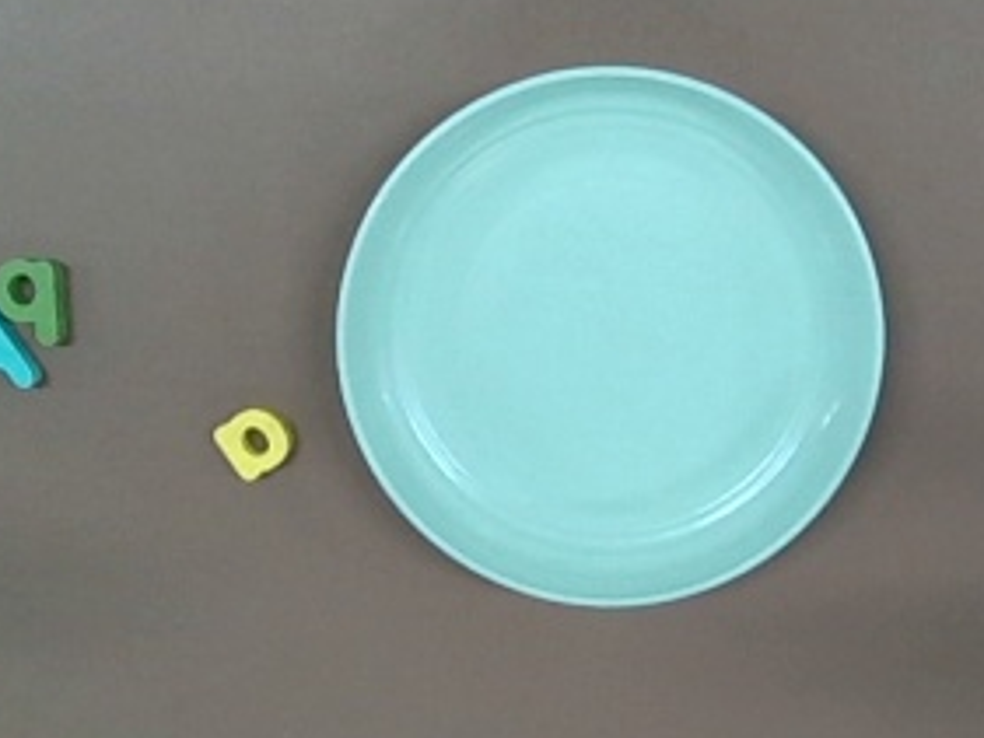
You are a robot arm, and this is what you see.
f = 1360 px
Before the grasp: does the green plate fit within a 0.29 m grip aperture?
Yes
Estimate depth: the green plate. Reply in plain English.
0.512 m, roughly.
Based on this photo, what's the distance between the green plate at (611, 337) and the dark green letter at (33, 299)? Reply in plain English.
About 0.219 m, straight-line.
